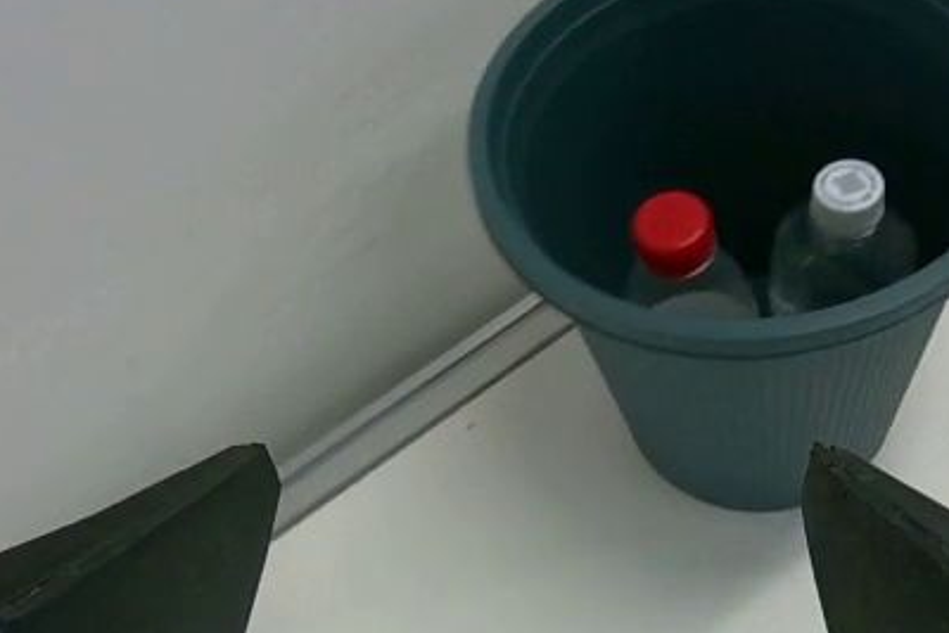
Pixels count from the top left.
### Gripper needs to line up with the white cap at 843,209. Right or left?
right

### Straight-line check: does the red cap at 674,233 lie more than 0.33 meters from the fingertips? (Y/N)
N.

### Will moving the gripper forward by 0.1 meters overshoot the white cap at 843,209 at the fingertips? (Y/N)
N.

